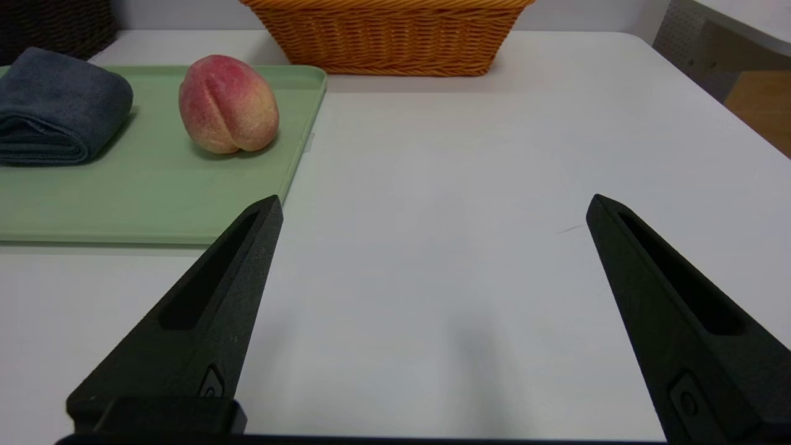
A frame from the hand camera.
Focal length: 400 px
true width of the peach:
70mm
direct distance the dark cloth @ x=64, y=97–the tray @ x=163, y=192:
116mm
